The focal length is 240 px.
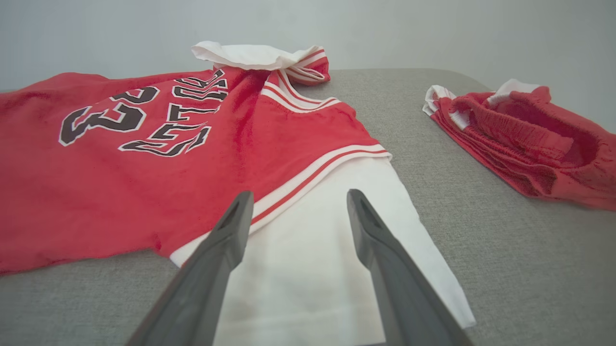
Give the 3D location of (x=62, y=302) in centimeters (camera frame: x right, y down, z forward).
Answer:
(-12.8, 5.8, 11.5)

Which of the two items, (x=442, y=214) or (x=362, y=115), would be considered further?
(x=362, y=115)

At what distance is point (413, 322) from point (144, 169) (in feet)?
0.615

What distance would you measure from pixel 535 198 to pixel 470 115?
0.085 metres

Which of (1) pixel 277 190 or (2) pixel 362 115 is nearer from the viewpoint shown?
(1) pixel 277 190

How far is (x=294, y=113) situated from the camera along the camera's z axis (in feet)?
0.745

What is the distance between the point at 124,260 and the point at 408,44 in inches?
25.12

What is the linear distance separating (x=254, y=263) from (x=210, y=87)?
21.2 cm

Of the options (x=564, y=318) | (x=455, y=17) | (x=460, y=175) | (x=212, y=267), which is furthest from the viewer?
(x=455, y=17)

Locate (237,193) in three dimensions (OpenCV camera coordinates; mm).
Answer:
(-47, 2, 156)

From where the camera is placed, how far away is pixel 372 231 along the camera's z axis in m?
0.086

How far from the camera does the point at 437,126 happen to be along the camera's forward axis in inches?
9.31

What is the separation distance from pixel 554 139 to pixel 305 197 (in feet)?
0.595

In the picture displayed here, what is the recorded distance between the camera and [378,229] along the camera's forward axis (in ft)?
0.286

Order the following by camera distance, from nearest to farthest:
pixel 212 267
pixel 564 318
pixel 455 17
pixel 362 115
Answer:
pixel 212 267 < pixel 564 318 < pixel 362 115 < pixel 455 17

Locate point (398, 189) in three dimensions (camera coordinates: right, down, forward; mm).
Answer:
(63, -1, 167)

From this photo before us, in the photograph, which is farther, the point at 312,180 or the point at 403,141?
the point at 403,141

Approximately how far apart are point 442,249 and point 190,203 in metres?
0.159

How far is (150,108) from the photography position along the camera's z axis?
0.741 feet

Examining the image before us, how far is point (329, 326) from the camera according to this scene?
4.45 inches

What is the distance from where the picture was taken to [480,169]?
191mm

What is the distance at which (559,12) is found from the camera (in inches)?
19.50

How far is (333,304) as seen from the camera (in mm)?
119
